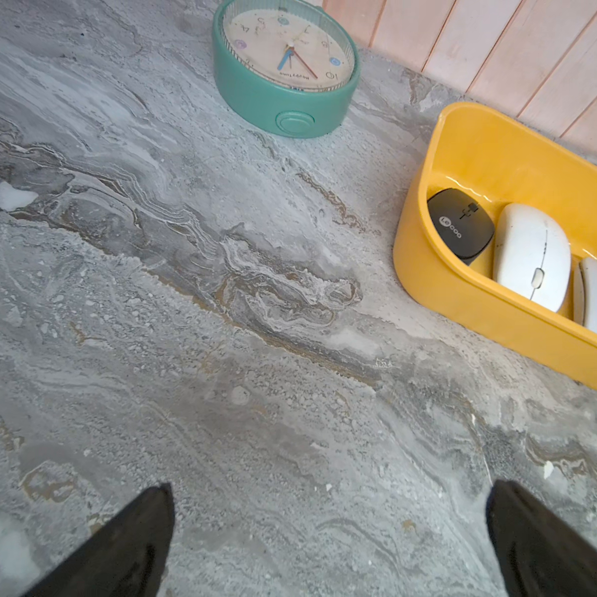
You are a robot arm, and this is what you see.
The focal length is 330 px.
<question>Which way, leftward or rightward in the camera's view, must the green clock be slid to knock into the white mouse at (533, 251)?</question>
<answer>Rightward</answer>
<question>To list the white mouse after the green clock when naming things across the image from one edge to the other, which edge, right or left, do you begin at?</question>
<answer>Left</answer>
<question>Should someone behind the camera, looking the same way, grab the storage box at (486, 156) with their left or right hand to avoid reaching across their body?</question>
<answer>Right</answer>
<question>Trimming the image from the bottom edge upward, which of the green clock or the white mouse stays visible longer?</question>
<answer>The green clock</answer>
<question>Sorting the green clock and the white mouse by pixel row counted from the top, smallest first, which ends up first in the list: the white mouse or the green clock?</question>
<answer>The green clock</answer>
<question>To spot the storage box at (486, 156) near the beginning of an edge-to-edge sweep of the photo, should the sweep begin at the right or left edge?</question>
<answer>Right</answer>
